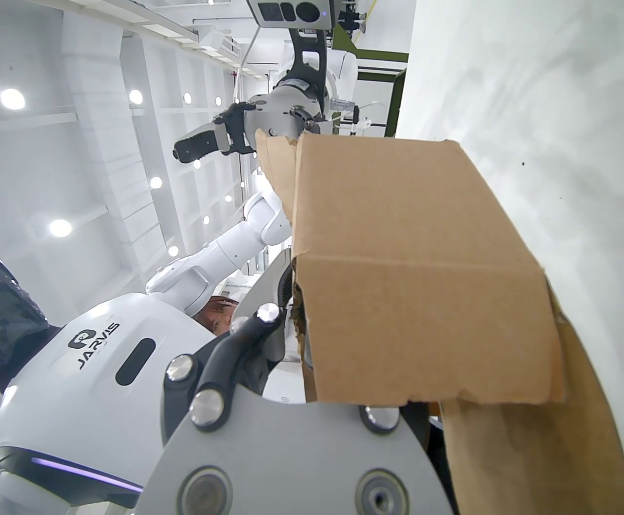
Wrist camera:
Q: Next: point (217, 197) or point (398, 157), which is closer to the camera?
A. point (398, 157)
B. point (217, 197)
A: A. point (398, 157)
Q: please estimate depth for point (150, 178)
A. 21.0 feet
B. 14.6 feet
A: B. 14.6 feet
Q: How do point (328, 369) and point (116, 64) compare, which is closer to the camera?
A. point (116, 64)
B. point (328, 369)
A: B. point (328, 369)
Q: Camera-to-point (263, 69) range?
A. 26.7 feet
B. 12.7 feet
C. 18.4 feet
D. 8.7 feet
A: C. 18.4 feet
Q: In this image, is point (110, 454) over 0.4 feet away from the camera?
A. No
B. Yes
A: B. Yes
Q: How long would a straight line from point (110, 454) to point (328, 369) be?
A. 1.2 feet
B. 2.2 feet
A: A. 1.2 feet
